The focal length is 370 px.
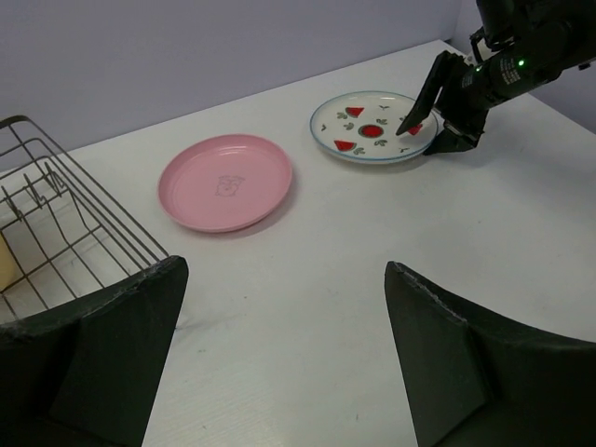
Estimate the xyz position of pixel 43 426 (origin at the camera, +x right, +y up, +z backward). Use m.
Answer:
(-0.050, -0.039, -0.071)

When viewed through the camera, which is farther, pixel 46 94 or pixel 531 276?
pixel 46 94

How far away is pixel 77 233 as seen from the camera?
51.9 centimetres

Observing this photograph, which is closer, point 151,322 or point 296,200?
point 151,322

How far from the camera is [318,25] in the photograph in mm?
677

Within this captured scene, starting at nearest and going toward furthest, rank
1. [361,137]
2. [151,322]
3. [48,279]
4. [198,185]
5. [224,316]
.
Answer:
[151,322] < [224,316] < [48,279] < [198,185] < [361,137]

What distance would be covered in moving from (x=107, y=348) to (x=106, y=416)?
0.02 meters

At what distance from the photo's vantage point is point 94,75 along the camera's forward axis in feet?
1.92

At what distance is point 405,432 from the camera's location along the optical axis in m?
0.34

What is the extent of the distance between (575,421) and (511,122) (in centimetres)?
67.6

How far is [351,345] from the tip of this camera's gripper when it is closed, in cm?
27.5

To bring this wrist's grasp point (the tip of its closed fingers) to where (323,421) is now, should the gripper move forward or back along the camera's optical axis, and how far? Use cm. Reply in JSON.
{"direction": "forward", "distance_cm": 19.9}

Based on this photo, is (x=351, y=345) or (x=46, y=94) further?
(x=46, y=94)

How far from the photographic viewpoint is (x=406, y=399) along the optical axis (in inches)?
14.00

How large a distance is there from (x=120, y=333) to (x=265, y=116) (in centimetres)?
61.4

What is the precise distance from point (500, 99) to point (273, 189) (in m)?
0.31

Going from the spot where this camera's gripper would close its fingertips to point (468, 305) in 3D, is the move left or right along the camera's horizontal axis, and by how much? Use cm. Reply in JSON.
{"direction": "right", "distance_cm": 5.1}

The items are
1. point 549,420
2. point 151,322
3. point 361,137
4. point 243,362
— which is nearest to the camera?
point 549,420

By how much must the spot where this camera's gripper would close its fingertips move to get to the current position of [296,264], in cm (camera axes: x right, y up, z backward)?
(0.4, -3.0, -31.3)

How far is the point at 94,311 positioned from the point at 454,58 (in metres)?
0.53

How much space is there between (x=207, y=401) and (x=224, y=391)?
0.064 ft

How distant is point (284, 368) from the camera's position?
0.38 meters

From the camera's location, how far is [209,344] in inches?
15.91

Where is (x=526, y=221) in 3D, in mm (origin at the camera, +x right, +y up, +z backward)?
(303, 8, -481)

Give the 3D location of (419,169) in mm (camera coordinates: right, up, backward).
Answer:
(184, 86, -554)

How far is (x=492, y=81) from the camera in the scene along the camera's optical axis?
42.3 centimetres

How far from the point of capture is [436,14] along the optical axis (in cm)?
76.4
